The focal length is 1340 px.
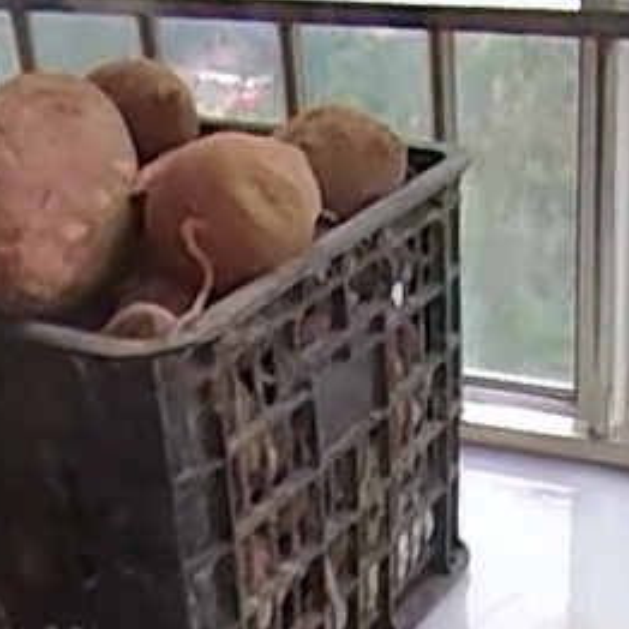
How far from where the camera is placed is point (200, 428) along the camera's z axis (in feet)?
2.084

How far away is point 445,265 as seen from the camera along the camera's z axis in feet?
2.745

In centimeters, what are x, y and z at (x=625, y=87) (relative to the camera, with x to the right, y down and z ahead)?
(22.0, -16.0, 94.3)

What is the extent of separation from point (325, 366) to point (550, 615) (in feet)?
0.961

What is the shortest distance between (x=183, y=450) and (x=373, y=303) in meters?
0.176

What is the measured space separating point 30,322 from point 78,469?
0.282 ft

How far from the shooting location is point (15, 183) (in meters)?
0.624

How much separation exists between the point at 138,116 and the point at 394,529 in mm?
300

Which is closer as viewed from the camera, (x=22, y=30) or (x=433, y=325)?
(x=433, y=325)

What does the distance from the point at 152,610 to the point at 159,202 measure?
203 millimetres

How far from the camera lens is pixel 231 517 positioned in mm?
669

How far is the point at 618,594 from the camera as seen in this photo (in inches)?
36.38

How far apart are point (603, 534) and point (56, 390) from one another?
1.643ft

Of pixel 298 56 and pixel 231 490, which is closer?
pixel 231 490

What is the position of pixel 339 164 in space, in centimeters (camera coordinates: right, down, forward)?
(1.4, -8.3, 74.2)

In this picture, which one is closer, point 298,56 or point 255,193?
point 255,193

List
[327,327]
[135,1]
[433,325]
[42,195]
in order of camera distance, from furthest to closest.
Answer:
[135,1] > [433,325] > [327,327] > [42,195]

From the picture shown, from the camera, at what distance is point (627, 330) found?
105.1cm

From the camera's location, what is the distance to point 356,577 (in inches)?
31.53

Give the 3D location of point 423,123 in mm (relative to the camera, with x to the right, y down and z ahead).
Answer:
(88, -153, 1080)

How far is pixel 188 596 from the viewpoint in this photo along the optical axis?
656mm

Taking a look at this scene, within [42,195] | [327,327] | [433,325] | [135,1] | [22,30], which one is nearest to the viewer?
[42,195]

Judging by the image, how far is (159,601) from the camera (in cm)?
66.4
